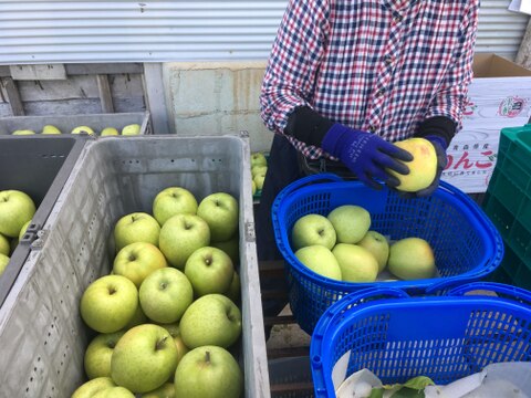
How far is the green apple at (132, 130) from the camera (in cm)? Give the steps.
Edge pixels: (121, 129), (140, 129)
Real span ≈ 7.6 cm
Span in pixels = 140 - 121 = 19 px
Focal length ≈ 440 px
Depth = focal length · real span / span in pixels = 440 · 7.6 / 19 = 176.0 cm
